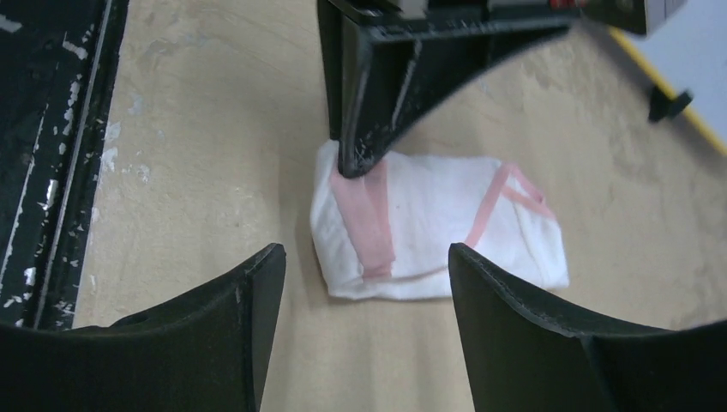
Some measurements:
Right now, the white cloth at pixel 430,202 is 92 mm from the gripper tips.
